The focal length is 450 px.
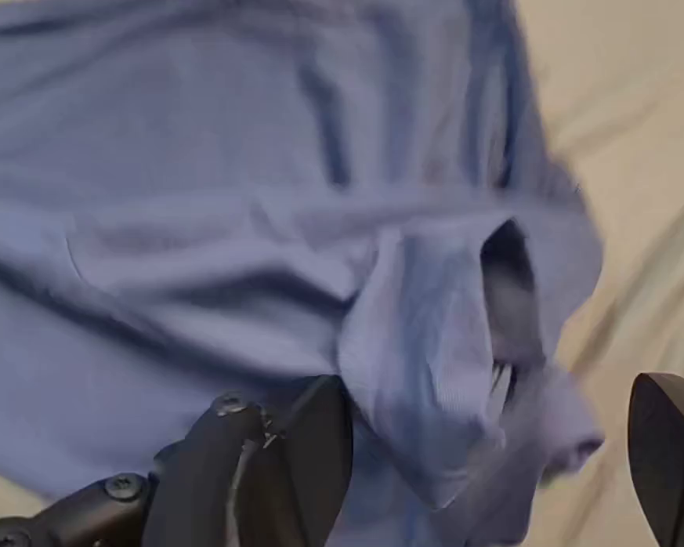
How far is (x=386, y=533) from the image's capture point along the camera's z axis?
17.1cm

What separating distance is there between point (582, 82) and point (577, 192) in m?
0.079

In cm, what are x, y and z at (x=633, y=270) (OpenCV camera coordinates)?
(13.2, 0.3, 17.5)

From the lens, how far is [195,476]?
8.5 centimetres

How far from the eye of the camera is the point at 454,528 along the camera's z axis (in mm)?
170

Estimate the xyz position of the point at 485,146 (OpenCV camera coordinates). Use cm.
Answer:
(7.8, -7.0, 23.0)

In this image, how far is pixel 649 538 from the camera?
0.447ft

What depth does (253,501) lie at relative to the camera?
3.41 inches

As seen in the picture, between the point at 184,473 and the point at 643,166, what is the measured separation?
9.42 inches

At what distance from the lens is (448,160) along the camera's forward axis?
23.2cm

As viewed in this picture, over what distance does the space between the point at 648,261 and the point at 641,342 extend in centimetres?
4.1

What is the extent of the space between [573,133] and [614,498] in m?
0.183

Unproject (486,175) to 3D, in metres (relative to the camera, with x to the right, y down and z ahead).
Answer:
(0.077, -0.052, 0.226)

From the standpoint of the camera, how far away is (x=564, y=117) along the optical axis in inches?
8.23

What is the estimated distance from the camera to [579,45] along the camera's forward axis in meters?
0.226

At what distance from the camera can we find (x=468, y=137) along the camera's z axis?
23.5 cm

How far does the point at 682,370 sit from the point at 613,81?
17.6 centimetres

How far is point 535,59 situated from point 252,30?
19.7 cm
